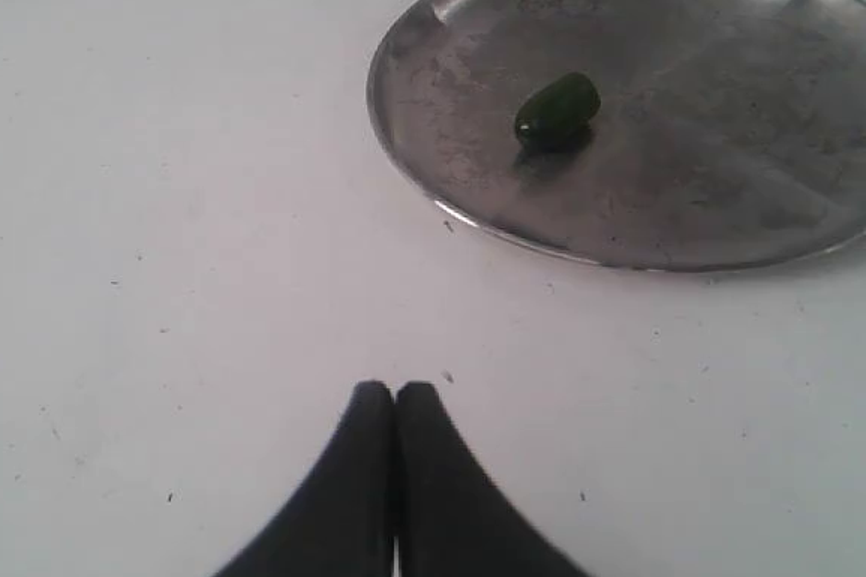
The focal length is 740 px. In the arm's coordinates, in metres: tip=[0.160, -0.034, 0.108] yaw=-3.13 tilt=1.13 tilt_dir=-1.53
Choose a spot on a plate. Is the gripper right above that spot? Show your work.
Plate: pixel (721, 156)
Going straight down, the gripper lands: below the picture
Gap right in the picture ≈ 0.136 m
Gap up in the picture ≈ 0.185 m
Picture right, in the arm's axes = (cos(yaw), sin(yaw)) = (cos(-3.13), sin(-3.13)) = (-1.000, -0.012)
Picture up, in the arm's axes = (-sin(yaw), cos(yaw)) = (0.012, -1.000)
Move = gap right × picture right + gap up × picture up = 0.136 × (-1.000, -0.012) + 0.185 × (0.012, -1.000) = (-0.134, -0.187) m
Target = tip + move = (0.160, -0.034) + (-0.134, -0.187) = (0.026, -0.221) m
Distance to move = √((-0.134)² + (-0.187)²) = 0.230 m
Lined up (within 0.02 m)? 0.230 ≥ 0.02, so no
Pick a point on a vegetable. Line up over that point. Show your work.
Vegetable: pixel (564, 107)
Going straight down, the gripper lands: below the picture
Gap right in the picture ≈ 0.072 m
Gap up in the picture ≈ 0.205 m
Picture right, in the arm's axes = (cos(yaw), sin(yaw)) = (cos(-3.13), sin(-3.13)) = (-1.000, -0.012)
Picture up, in the arm's axes = (-sin(yaw), cos(yaw)) = (0.012, -1.000)
Move = gap right × picture right + gap up × picture up = 0.072 × (-1.000, -0.012) + 0.205 × (0.012, -1.000) = (-0.070, -0.206) m
Target = tip + move = (0.160, -0.034) + (-0.070, -0.206) = (0.090, -0.240) m
Distance to move = √((-0.070)² + (-0.206)²) = 0.218 m
Lined up before moving (within 0.02 m)? 0.218 ≥ 0.02, so no
